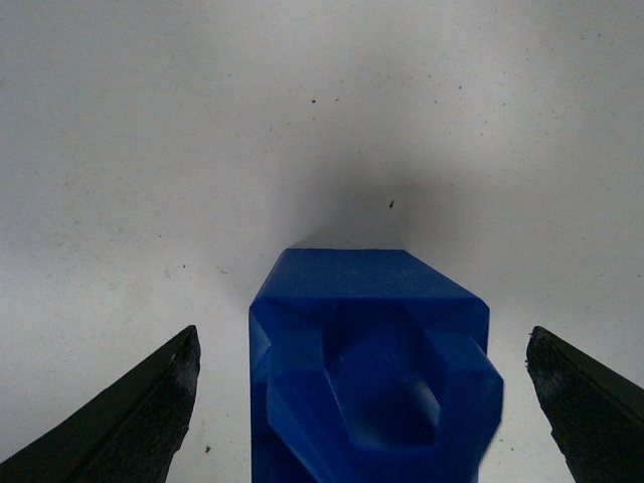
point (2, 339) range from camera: 0.14 m
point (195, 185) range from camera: 0.14 m
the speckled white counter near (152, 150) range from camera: 0.14 m
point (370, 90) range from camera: 0.14 m
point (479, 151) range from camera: 0.14 m
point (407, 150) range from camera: 0.14 m
